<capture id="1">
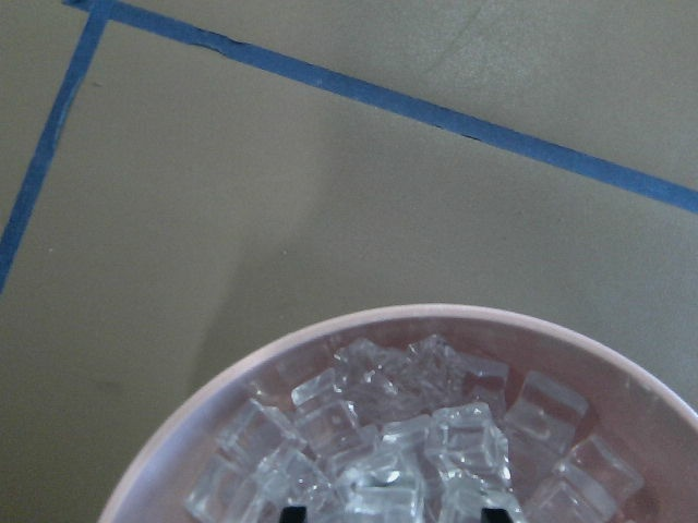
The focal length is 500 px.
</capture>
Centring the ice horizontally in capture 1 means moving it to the left.
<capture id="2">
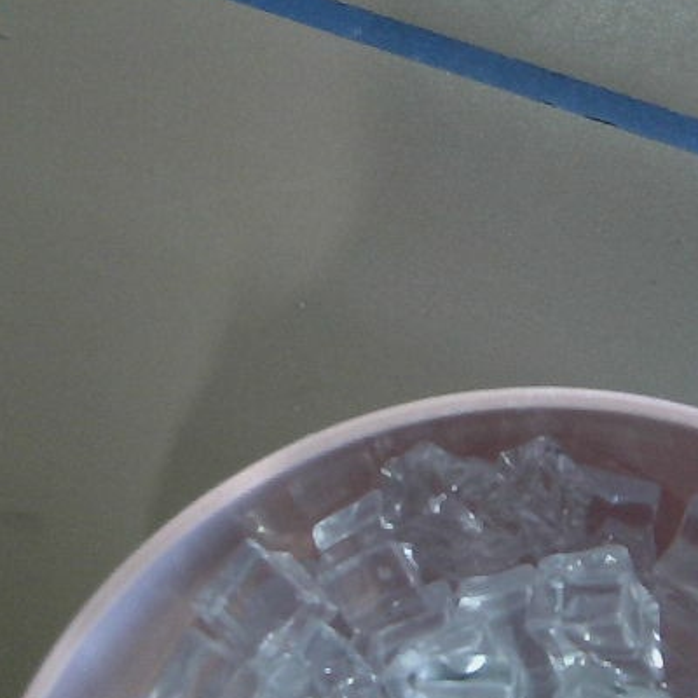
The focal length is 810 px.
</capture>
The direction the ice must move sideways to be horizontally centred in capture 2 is left.
